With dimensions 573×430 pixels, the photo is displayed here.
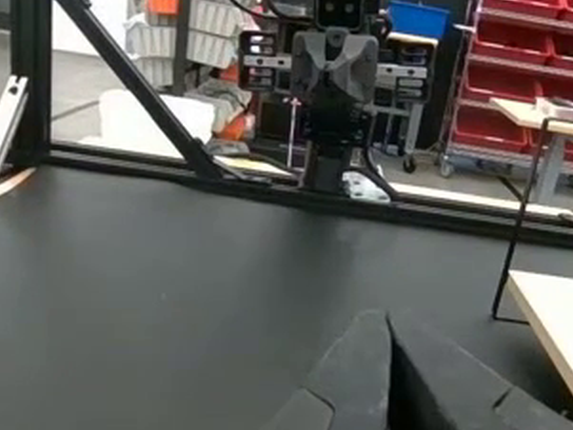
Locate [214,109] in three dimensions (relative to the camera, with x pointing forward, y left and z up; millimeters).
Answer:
(2748, 313, 463)

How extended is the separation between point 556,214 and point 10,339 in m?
0.665

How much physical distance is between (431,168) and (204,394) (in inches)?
154.96

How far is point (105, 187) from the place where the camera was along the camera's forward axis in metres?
0.716

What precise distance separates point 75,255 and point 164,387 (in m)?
0.203

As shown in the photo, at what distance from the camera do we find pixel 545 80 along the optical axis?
13.954 feet

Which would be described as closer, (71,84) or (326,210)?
(326,210)

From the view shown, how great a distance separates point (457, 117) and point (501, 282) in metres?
4.032

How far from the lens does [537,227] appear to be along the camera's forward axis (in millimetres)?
747

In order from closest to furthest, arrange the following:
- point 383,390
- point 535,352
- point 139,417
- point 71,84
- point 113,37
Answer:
point 383,390, point 139,417, point 535,352, point 113,37, point 71,84

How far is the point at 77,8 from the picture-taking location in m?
0.697

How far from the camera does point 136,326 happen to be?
44.9 centimetres

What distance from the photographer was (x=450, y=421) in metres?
0.066

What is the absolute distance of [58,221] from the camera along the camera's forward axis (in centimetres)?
60.9

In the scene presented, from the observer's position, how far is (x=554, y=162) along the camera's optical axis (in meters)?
2.750

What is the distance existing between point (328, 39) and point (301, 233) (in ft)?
0.671

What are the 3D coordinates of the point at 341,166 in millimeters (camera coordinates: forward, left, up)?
(750, -68, 59)

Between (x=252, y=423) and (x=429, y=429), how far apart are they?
308 mm

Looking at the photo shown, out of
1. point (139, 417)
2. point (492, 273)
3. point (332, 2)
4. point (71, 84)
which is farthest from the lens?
point (71, 84)

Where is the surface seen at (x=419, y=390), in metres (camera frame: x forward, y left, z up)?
(0.078, -0.017, -0.023)

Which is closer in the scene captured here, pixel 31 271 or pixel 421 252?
pixel 31 271

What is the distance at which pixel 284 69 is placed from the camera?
59.4 centimetres

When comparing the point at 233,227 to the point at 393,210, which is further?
the point at 393,210
